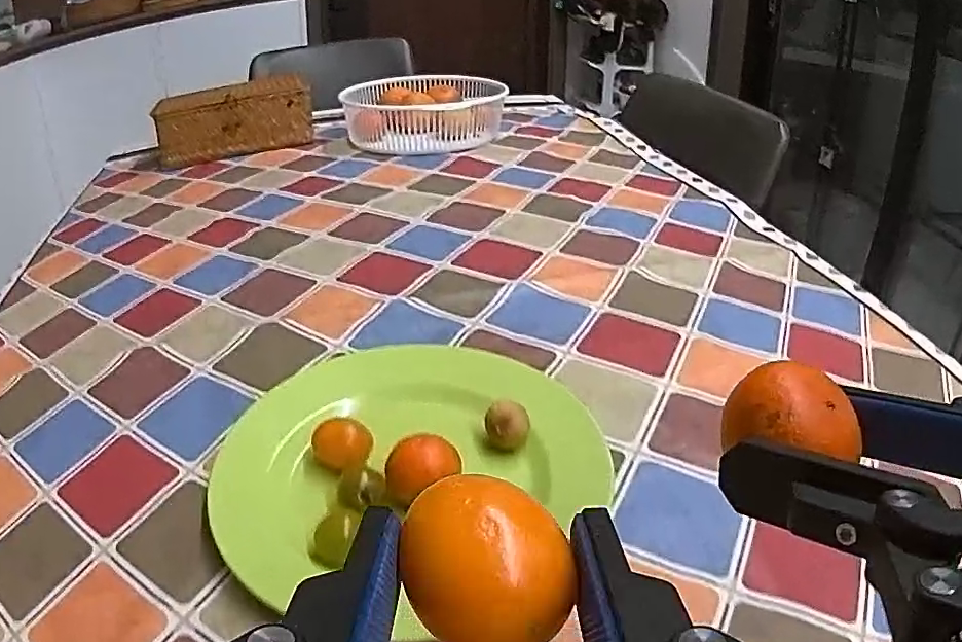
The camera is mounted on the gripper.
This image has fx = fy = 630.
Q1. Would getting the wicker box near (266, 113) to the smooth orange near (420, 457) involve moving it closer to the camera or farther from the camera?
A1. Closer

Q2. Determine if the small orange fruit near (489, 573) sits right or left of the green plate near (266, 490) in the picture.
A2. Right

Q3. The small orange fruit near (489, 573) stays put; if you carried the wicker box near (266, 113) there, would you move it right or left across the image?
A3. Right

